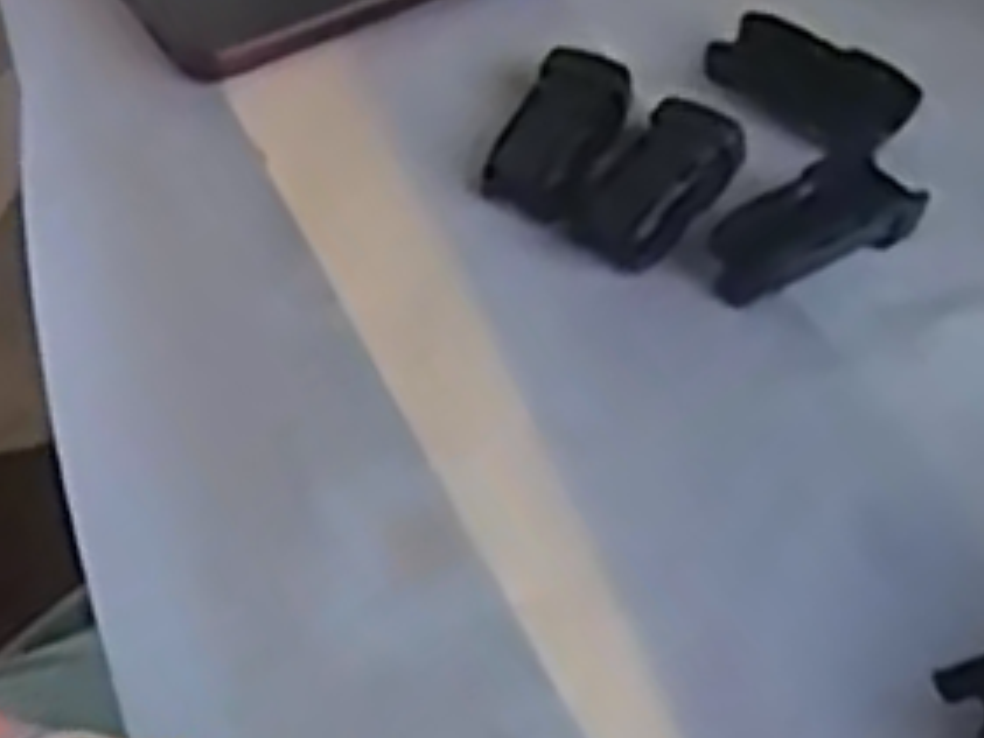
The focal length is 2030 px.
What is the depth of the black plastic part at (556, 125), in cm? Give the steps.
Edge pixels: (608, 57), (516, 210)
Actual size ~ 4.1 cm
Size in the image = sqrt((608 - 516)**2 + (210 - 57)**2) = 179 px
Distance from the camera = focal length * actual size / size in the image = 2030 * 4.1 / 179 = 46.5 cm
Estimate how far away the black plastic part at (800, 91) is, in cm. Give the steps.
Edge pixels: (711, 42), (886, 142)
Actual size ~ 4.7 cm
Size in the image = sqrt((886 - 711)**2 + (142 - 42)**2) = 202 px
Distance from the camera = focal length * actual size / size in the image = 2030 * 4.7 / 202 = 47.2 cm
